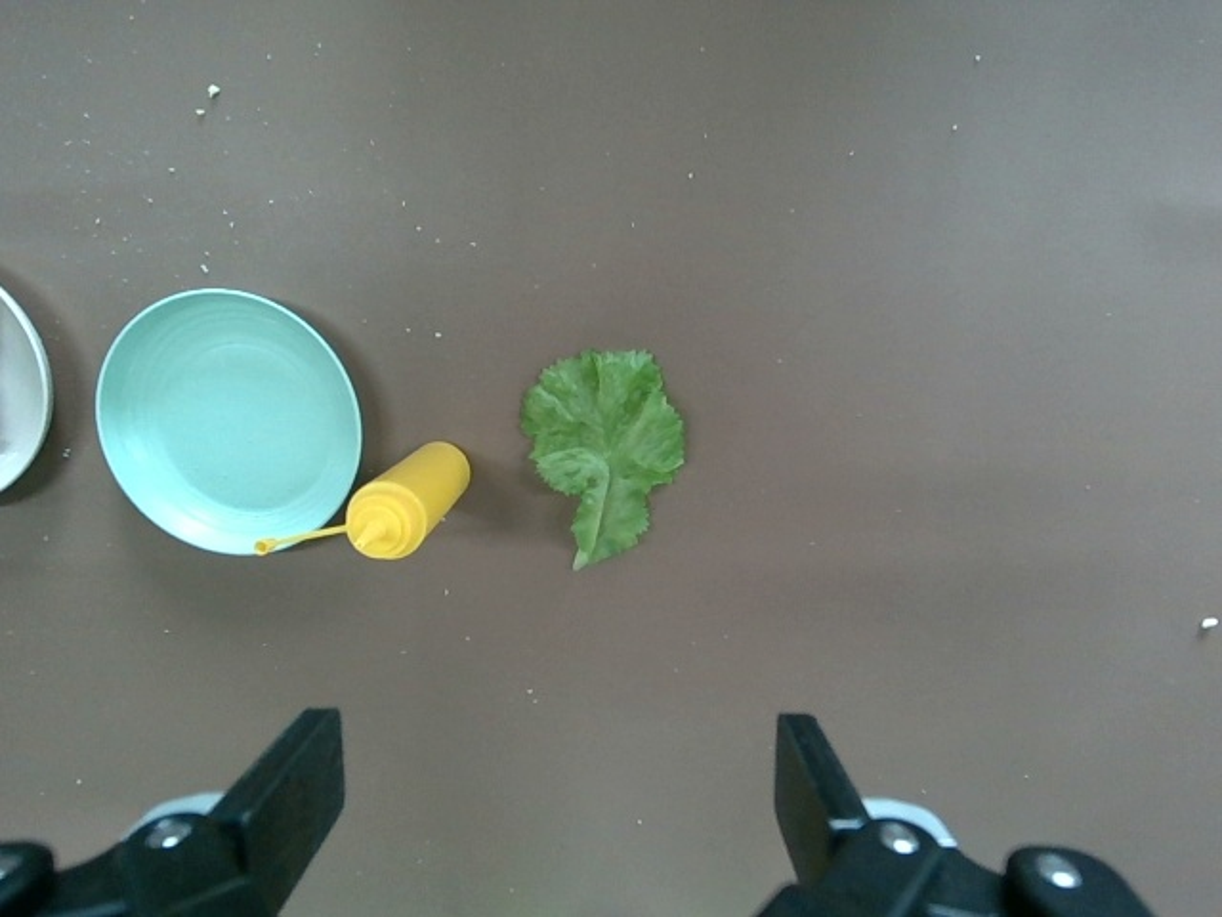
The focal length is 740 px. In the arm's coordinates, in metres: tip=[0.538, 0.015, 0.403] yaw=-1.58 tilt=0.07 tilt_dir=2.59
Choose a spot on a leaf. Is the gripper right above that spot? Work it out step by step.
Leaf: pixel (604, 428)
Where the gripper would land: (615, 449)
Gap right in the image ≈ -0.007 m
Gap up in the image ≈ 0.016 m
Image right, in the arm's axes = (cos(yaw), sin(yaw)) = (cos(-1.58), sin(-1.58)) = (-0.009, -1.000)
Image up, in the arm's axes = (-sin(yaw), cos(yaw)) = (1.000, -0.009)
Move = gap right * image right + gap up * image up = -0.007 * (-0.009, -1.000) + 0.016 * (1.000, -0.009) = (0.016, 0.007) m
New position = tip + move = (0.538, 0.015) + (0.016, 0.007) = (0.554, 0.022) m
Distance to move = sqrt(0.016^2 + 0.007^2) = 0.017 m
Lined up (within 0.02 m)? 0.017 < 0.02, so yes
